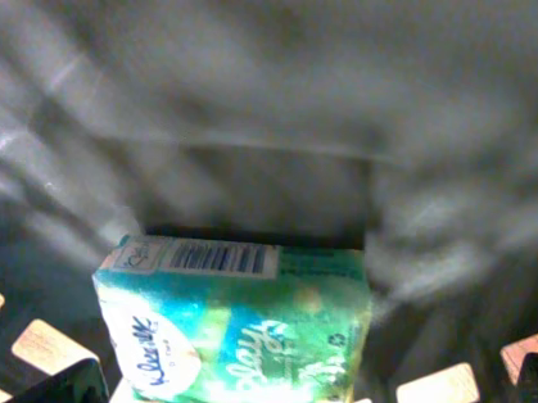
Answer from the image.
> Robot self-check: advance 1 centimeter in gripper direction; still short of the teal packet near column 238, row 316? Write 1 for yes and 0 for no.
1
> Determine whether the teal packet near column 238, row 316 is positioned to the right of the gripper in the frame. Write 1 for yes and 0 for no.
0
